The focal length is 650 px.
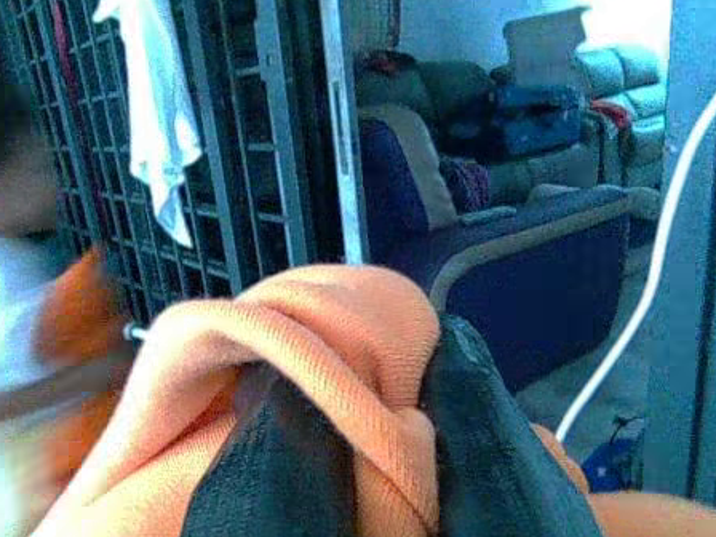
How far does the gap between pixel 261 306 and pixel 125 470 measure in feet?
0.115

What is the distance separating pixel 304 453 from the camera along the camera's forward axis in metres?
0.062

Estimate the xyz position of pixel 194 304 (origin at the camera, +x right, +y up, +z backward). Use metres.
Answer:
(-0.019, -0.004, -0.076)

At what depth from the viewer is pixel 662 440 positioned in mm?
681

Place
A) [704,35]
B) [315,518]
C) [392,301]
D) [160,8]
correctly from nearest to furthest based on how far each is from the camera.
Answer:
[315,518] < [392,301] < [704,35] < [160,8]

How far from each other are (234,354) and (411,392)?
21 mm

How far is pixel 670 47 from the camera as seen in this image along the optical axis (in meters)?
0.566

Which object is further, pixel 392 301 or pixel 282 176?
pixel 282 176

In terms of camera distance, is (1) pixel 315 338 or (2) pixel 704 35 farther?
(2) pixel 704 35

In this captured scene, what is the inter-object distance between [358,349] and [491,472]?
0.020m

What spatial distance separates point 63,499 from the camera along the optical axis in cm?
9.3

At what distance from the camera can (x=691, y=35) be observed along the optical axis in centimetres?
54.9

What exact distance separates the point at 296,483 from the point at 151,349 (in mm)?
31

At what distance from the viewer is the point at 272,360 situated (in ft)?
0.227

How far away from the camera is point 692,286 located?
0.615 metres

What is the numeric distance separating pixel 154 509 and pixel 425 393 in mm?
40

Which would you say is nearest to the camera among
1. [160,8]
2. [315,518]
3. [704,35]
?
[315,518]

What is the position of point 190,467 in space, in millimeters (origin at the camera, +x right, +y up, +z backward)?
(-22, -26, -83)

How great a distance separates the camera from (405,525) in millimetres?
60

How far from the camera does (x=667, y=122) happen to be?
590mm

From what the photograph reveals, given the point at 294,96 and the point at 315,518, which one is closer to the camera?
the point at 315,518

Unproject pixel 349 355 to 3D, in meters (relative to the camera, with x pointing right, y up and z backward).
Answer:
(-0.001, -0.010, -0.073)
